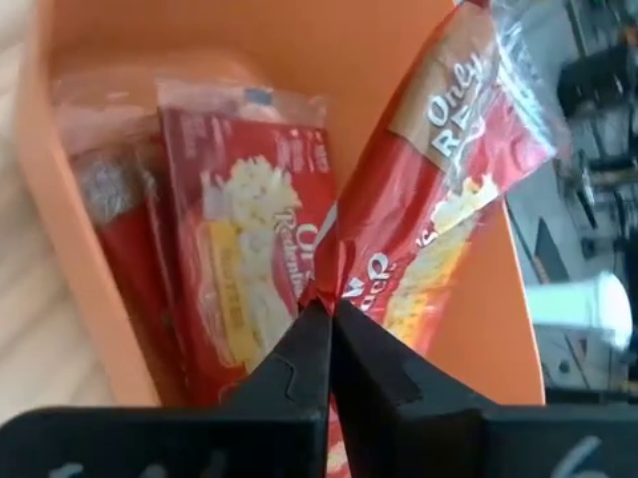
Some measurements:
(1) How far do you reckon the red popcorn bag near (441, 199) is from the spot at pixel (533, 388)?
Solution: Around 6.3 inches.
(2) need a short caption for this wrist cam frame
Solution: Gripper holding a red snack packet over an orange bin
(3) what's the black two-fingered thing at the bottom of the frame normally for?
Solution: It's a gripper, used for grasping and moving objects.
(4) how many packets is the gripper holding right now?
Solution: Just one
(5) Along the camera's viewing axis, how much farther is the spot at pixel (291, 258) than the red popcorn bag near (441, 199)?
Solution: Around 1.6 inches.
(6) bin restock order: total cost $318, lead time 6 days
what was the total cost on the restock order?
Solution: The restock order's total cost was $318.
